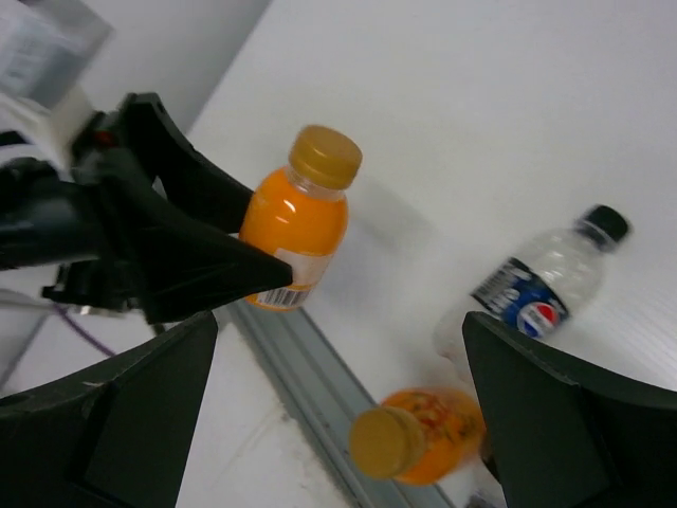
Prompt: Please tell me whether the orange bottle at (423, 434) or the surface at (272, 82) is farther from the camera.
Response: the surface at (272, 82)

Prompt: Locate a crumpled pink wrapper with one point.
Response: not visible

